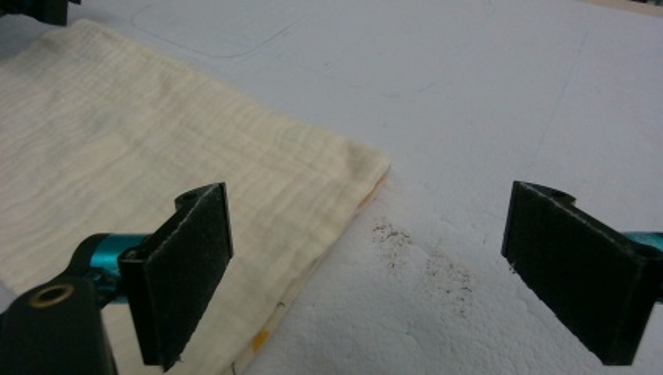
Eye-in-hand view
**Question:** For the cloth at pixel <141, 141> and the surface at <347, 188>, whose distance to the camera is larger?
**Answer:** the cloth at pixel <141, 141>

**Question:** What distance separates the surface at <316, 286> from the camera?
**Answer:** 14.1 centimetres

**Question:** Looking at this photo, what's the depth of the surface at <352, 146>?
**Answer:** 18.9 centimetres

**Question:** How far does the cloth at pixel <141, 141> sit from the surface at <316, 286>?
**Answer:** 14.0 centimetres

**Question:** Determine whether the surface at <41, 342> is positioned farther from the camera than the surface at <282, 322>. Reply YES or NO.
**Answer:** NO

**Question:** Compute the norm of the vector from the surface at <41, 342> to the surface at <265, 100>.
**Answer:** 18.9 centimetres

